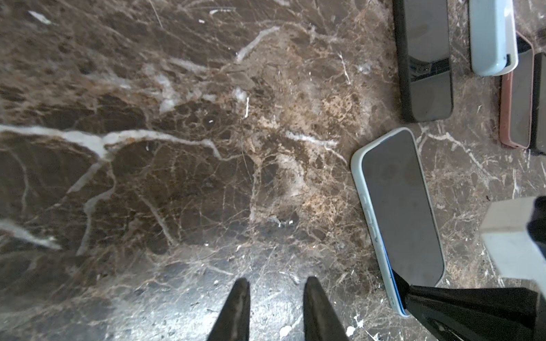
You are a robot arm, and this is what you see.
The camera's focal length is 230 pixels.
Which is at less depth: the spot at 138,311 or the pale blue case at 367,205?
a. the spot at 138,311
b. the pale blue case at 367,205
a

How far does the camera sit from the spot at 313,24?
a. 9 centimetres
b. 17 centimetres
b

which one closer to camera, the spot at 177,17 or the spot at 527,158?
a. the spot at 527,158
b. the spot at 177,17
b

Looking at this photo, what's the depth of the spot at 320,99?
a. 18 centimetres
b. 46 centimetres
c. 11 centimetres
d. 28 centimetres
a

